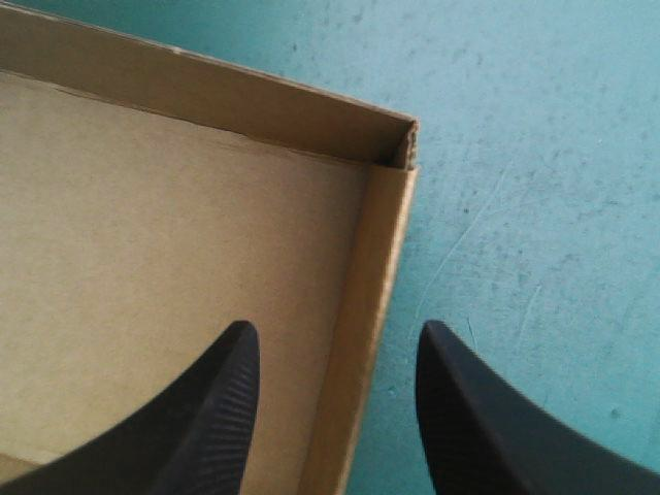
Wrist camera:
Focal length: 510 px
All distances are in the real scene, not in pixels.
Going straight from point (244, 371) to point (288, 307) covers 13 cm.
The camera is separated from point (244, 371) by 10 cm.
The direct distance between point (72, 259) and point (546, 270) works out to 22 cm.
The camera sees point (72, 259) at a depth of 23 cm.
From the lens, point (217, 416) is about 9 cm away.
